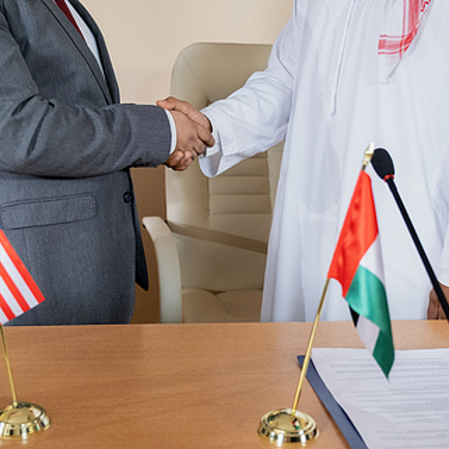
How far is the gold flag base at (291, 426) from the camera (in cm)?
64.7
